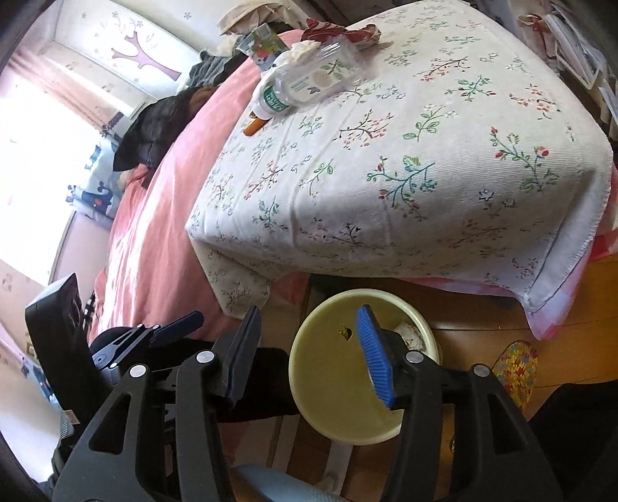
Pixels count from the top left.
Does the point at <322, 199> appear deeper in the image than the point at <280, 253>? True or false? False
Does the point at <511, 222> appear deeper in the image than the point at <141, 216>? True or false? False
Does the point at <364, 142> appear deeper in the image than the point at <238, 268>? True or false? False
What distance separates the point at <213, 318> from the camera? Roughly 37.9 centimetres
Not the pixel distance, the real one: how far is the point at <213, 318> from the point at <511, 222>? Roughly 42.2 centimetres
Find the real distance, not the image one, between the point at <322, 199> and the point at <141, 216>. Roughly 60.2 centimetres
